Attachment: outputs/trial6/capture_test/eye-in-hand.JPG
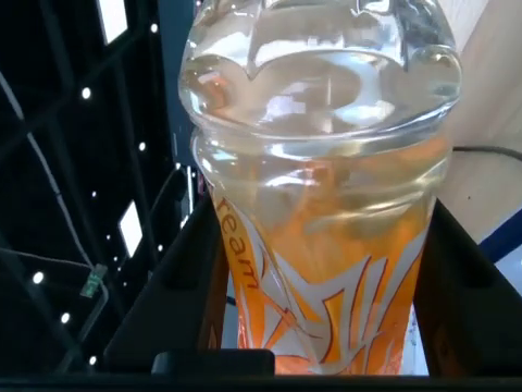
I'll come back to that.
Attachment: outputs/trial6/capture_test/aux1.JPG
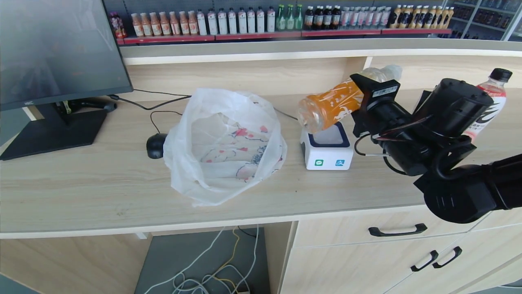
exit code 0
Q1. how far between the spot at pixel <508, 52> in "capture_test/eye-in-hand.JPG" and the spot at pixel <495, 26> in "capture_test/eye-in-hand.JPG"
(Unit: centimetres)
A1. About 5.1cm

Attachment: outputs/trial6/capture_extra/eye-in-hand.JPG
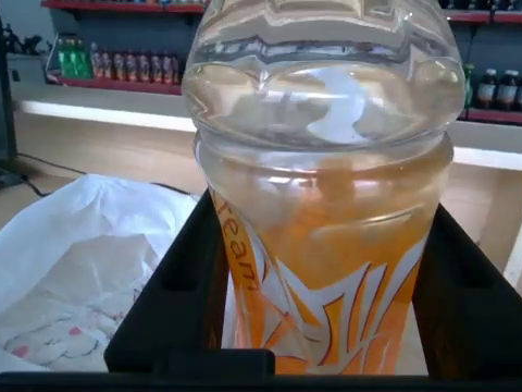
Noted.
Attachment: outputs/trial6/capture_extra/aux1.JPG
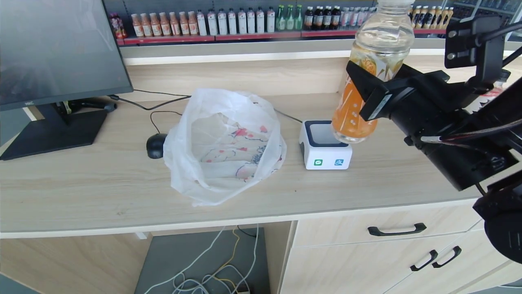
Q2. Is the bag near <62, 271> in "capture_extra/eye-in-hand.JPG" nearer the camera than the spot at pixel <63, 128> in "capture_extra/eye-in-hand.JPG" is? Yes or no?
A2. Yes

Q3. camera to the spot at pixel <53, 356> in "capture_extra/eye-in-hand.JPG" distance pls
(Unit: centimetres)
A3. About 36.1cm

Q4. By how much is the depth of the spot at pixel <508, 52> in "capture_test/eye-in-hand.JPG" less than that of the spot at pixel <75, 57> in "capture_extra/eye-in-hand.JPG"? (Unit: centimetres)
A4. 156.9cm

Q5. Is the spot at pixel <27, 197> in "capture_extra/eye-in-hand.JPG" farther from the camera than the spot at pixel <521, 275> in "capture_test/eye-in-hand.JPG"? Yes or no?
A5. Yes

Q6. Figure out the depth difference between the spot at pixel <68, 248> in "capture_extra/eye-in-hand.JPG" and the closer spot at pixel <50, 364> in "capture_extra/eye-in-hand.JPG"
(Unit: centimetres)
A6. About 10.8cm

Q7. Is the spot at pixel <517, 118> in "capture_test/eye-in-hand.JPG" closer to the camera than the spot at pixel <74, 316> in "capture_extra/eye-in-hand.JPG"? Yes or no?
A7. Yes

